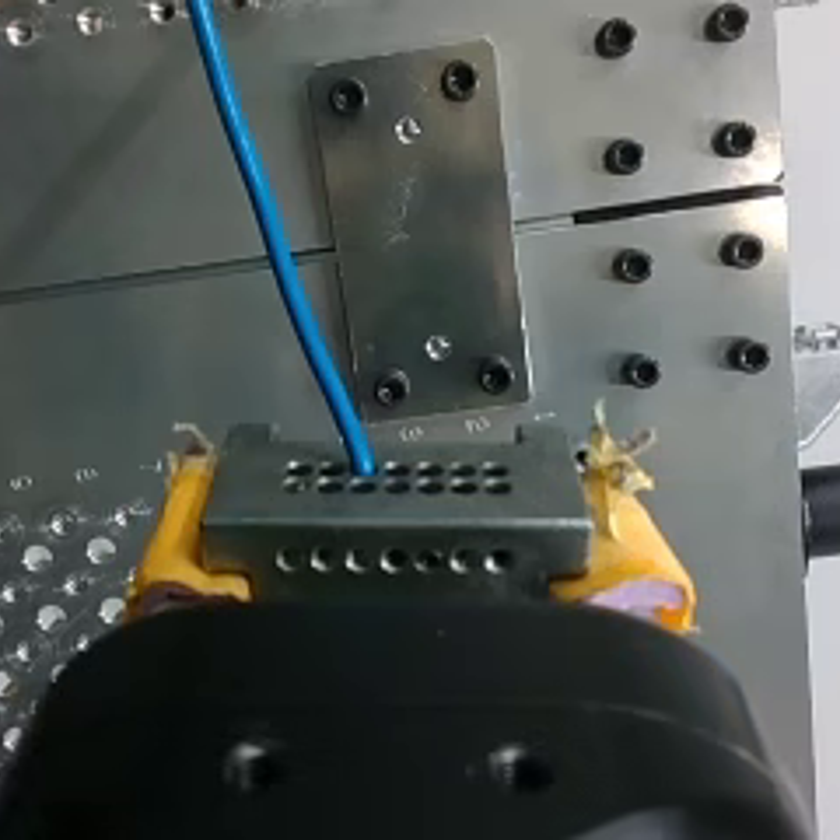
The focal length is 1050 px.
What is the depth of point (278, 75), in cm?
29.2
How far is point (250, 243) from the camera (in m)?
0.303
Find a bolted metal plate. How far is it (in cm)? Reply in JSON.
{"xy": [407, 148], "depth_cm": 29.1}
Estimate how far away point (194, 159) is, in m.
0.298
